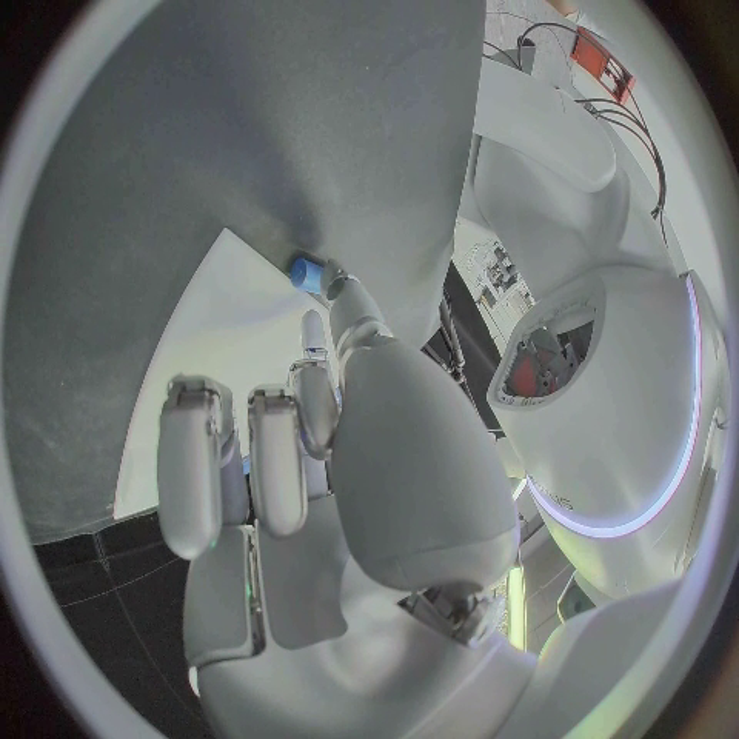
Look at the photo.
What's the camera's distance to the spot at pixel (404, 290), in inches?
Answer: 9.4
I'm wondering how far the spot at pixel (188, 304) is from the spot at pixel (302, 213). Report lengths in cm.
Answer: 6.5
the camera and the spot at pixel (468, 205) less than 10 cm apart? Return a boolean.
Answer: false
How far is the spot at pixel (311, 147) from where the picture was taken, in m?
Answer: 0.063
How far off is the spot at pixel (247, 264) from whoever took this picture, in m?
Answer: 0.086
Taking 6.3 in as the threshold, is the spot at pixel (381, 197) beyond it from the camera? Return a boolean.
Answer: false
